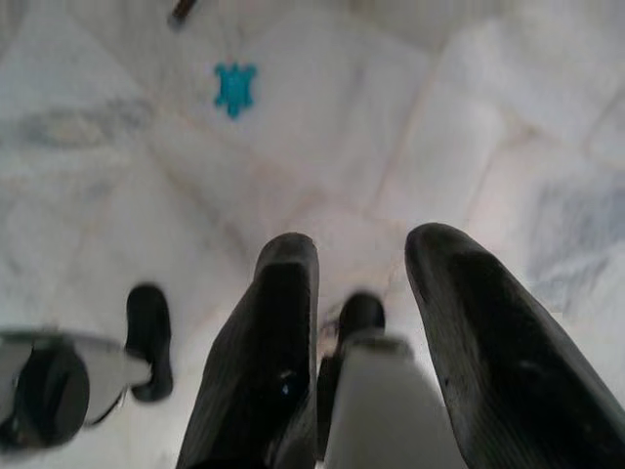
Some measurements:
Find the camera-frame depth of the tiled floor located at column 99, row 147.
Depth: 68.8 centimeters.
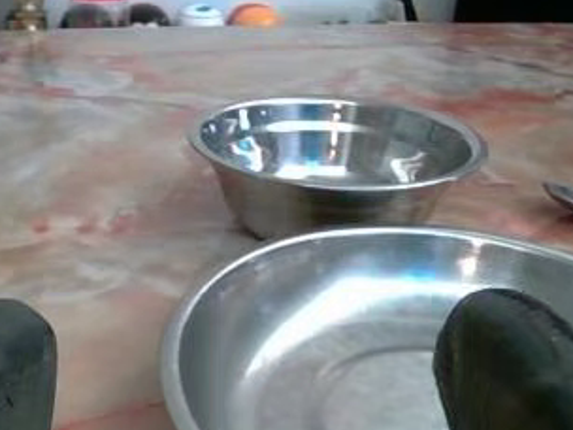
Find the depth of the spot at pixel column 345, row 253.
Depth: 31.6 centimeters.
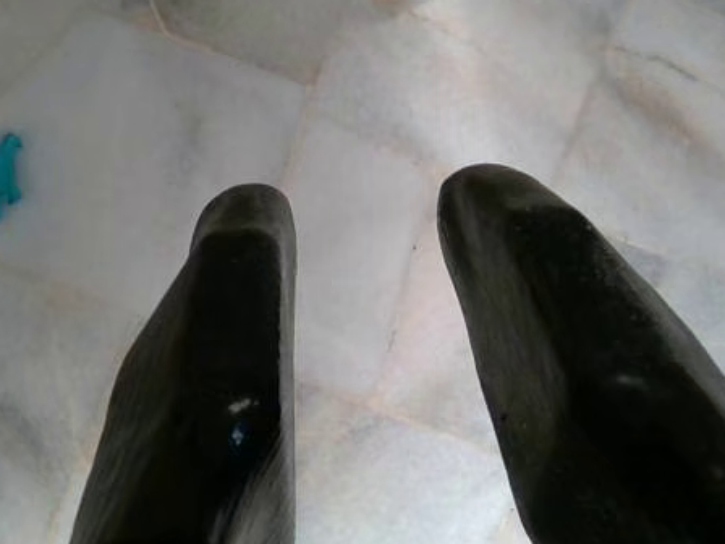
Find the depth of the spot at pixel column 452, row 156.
Depth: 69.3 centimeters.
